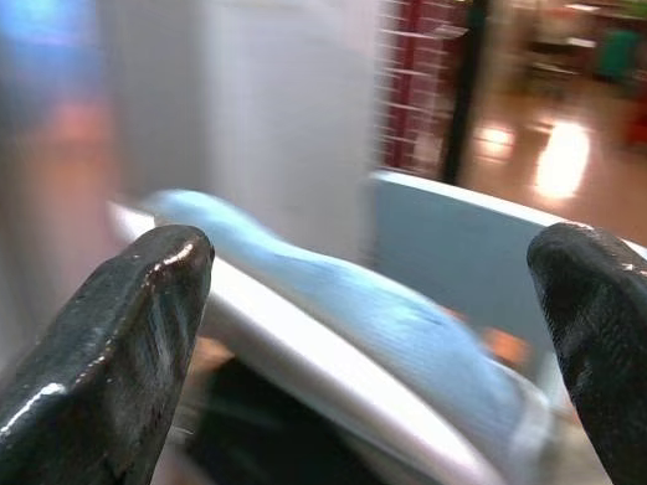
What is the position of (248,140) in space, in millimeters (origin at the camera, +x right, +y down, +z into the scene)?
(-131, -181, 893)

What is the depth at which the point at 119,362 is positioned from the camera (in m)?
0.064

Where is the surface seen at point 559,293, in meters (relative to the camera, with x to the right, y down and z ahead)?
(0.042, 0.009, 0.091)

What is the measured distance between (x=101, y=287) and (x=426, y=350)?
0.232 metres

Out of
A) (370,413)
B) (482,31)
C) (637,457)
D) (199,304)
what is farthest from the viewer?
(482,31)

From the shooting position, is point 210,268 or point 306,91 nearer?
point 210,268

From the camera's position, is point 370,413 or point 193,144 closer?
point 370,413

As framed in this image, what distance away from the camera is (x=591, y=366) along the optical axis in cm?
8.0

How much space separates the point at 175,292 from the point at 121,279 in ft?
0.035

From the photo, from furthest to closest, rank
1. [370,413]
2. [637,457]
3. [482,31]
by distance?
[482,31], [370,413], [637,457]

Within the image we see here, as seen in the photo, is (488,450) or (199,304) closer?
(199,304)

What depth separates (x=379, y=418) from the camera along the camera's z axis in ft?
0.753

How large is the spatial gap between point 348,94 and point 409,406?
0.645 metres

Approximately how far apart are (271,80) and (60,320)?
2.693ft

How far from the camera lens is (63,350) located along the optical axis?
0.062 m

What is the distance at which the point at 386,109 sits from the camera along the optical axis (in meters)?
0.766

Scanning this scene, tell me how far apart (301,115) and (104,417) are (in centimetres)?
81.0

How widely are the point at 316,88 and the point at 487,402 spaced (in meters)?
0.640

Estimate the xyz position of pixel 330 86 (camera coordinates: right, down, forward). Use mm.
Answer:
(12, -252, 803)

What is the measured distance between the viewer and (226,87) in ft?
2.848

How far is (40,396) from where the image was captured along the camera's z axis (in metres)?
0.057

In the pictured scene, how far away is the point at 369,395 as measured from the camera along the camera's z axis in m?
0.230

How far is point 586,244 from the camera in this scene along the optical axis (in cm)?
8.6
